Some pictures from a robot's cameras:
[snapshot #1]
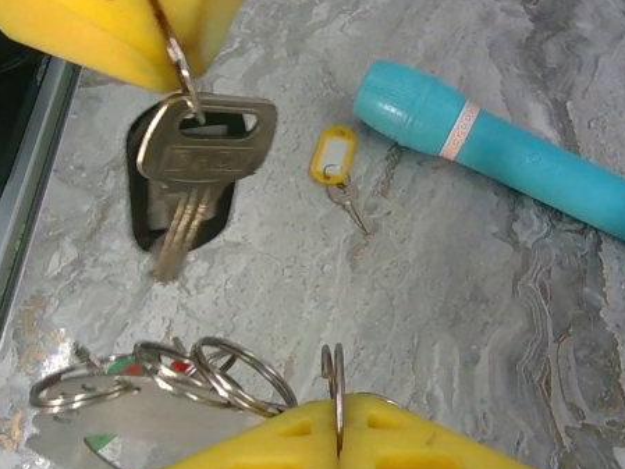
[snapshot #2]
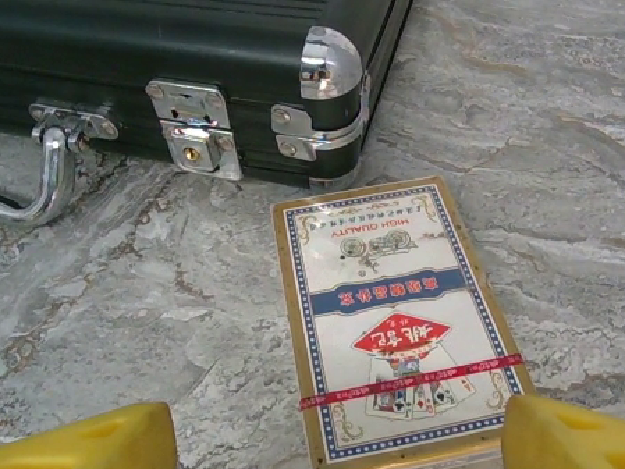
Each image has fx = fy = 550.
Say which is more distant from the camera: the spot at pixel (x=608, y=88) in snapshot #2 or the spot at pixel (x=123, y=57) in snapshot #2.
spot at pixel (x=608, y=88) in snapshot #2
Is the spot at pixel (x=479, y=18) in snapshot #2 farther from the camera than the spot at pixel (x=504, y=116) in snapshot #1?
No.
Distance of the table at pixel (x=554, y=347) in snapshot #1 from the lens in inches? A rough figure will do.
11
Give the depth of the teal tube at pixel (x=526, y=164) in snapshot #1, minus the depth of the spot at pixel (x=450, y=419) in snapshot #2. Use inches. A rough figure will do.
7
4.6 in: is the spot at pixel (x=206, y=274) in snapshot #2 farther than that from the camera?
Yes.
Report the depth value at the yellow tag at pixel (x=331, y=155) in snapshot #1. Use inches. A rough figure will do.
13
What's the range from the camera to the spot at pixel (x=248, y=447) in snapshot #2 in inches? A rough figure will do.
6
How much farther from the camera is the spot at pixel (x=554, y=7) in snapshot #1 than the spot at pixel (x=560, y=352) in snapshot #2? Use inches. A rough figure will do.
11
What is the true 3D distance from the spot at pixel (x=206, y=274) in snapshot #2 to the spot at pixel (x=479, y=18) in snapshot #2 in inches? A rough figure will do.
8
